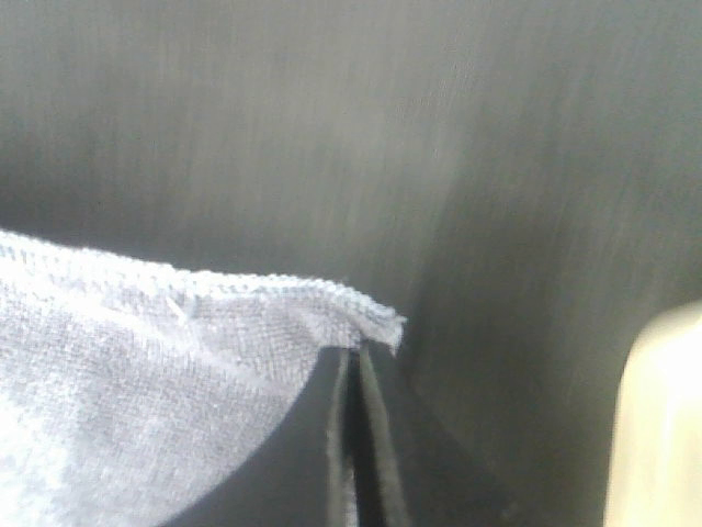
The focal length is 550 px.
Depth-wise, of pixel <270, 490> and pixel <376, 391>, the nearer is pixel <270, 490>.
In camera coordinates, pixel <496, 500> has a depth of 7 centimeters.
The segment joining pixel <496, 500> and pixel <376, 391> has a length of 3 centimeters.
